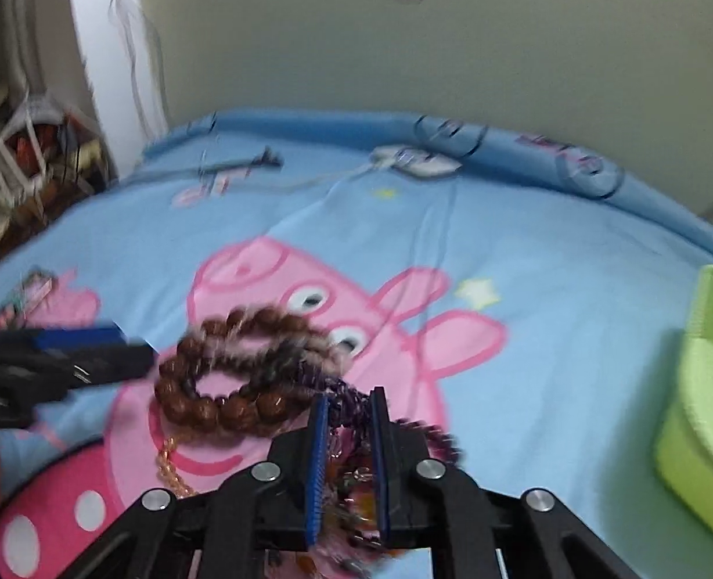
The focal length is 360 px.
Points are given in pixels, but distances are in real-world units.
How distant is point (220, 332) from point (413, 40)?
1.199 ft

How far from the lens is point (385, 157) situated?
0.380 meters

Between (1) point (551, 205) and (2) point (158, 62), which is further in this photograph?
(2) point (158, 62)

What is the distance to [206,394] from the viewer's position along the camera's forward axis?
174 millimetres

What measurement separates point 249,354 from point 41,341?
12.5 centimetres

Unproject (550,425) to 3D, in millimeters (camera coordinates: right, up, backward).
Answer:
(94, -64, -144)

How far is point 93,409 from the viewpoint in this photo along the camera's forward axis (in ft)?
0.542

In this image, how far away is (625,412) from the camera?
142 mm

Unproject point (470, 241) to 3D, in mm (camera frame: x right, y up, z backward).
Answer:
(86, 37, -261)

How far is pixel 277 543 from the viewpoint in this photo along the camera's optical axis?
2.31 inches

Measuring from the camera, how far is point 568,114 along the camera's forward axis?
0.953 ft

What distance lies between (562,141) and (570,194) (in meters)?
0.063

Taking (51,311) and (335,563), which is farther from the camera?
(51,311)

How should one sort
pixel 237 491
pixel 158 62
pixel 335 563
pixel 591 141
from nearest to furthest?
1. pixel 237 491
2. pixel 335 563
3. pixel 591 141
4. pixel 158 62

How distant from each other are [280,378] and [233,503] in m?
0.097

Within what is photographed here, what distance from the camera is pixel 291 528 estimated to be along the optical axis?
0.059m

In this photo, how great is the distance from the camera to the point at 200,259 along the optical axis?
0.271 m
